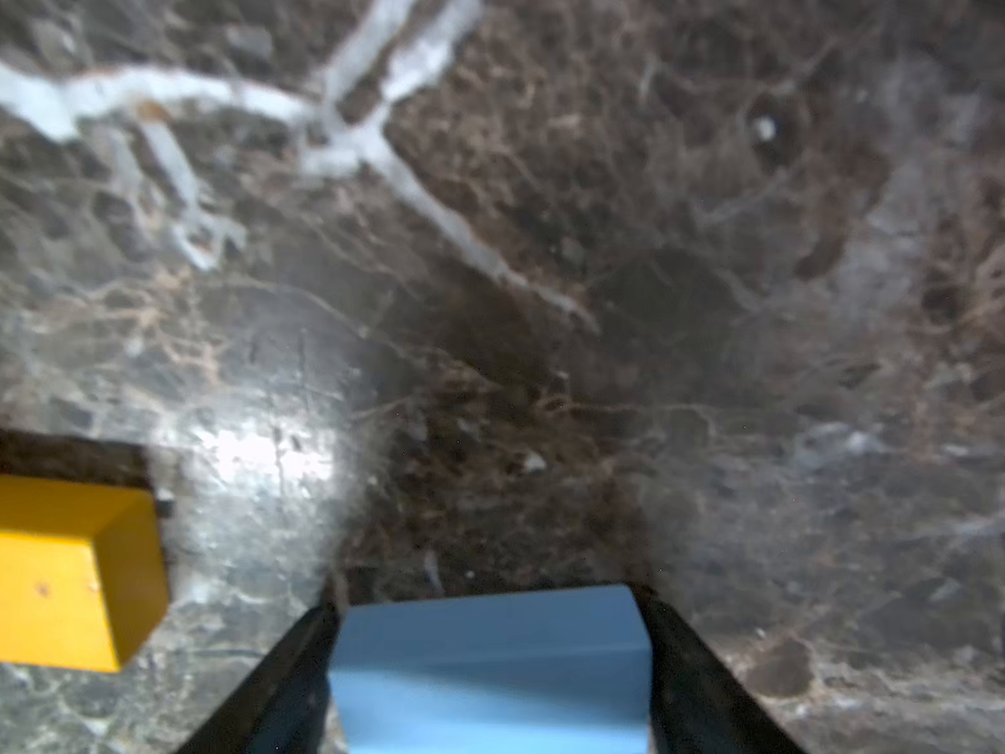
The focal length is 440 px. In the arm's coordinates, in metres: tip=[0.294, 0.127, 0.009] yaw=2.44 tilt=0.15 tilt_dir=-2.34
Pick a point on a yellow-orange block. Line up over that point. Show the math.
Yellow-orange block: at (24, 574)
Where the gripper would land: (483, 620)
Error right in the picture ~ -0.077 m
Error up in the picture ~ 0.025 m
Picture right, in the arm's axes = (cos(yaw), sin(yaw)) = (cos(2.44), sin(2.44)) = (-0.764, 0.645)
Picture up, in the arm's axes = (-sin(yaw), cos(yaw)) = (-0.645, -0.764)
Move = error right * picture right + error up * picture up = -0.077 * (-0.764, 0.645) + 0.025 * (-0.645, -0.764) = (0.043, -0.069) m
Goal = tip + move = (0.294, 0.127) + (0.043, -0.069) = (0.337, 0.058) m
Distance to move = sqrt(0.043**2 + (-0.069)**2) = 0.081 m
Lined up already (within 0.02 m)? 0.081 >= 0.02, so no
